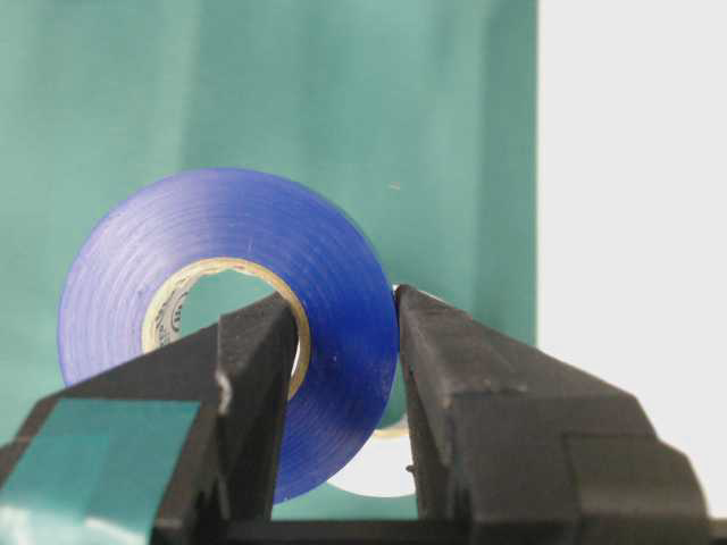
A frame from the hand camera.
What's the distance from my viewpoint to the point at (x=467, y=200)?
30.1 cm
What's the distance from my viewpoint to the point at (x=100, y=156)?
28.5 cm
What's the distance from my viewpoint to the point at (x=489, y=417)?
8.5 cm
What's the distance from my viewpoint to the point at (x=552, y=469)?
7.8 cm
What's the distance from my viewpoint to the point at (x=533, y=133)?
30.9 cm
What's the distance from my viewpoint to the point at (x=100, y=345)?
14.2 cm
